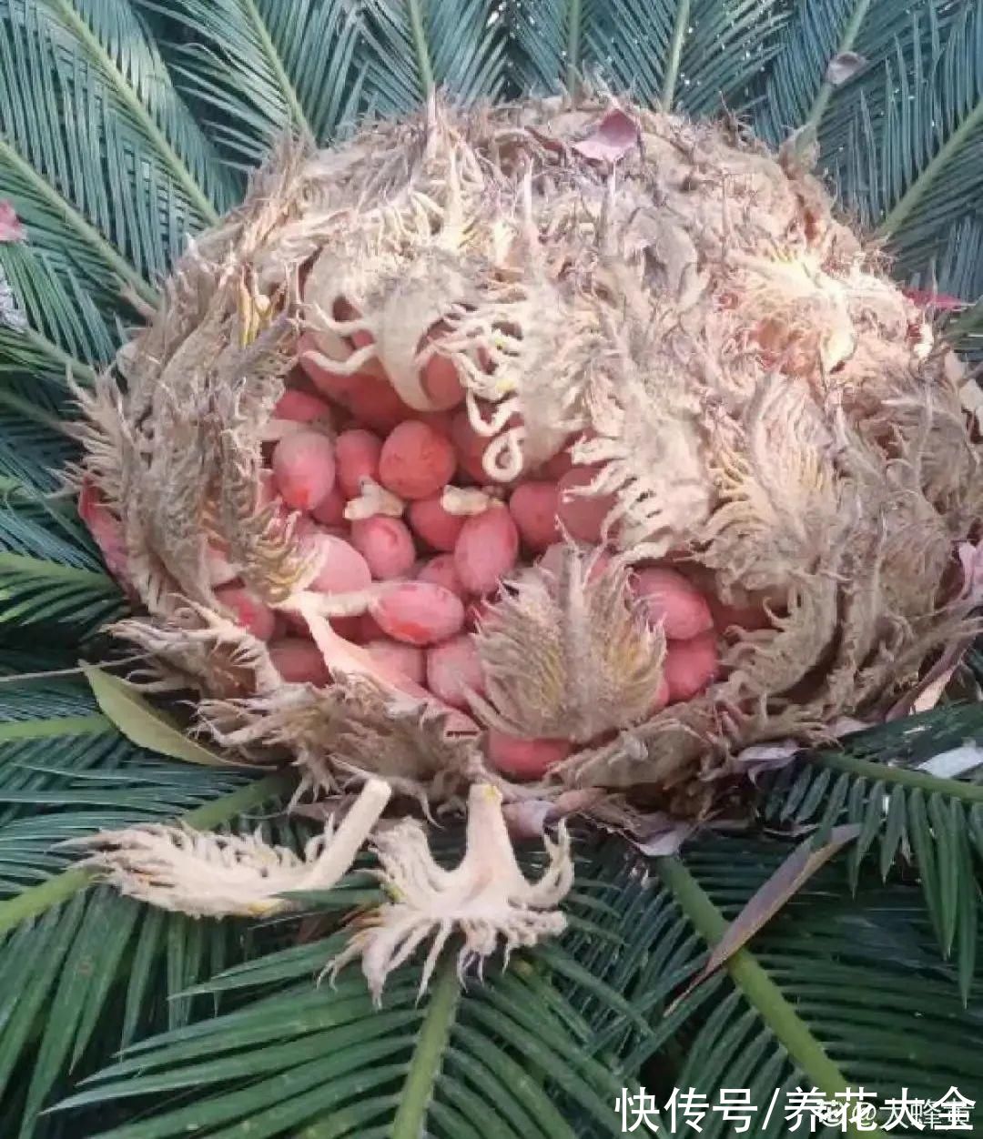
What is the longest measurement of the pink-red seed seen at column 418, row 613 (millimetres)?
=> 36
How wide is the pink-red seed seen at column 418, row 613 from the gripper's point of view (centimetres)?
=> 2.4
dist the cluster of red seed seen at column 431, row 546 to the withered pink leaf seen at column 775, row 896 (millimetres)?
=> 205
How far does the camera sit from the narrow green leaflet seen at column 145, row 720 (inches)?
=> 31.7
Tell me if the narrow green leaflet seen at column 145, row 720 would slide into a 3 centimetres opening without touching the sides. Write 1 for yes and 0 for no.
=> 1
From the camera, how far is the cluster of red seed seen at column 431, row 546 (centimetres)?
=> 79.2
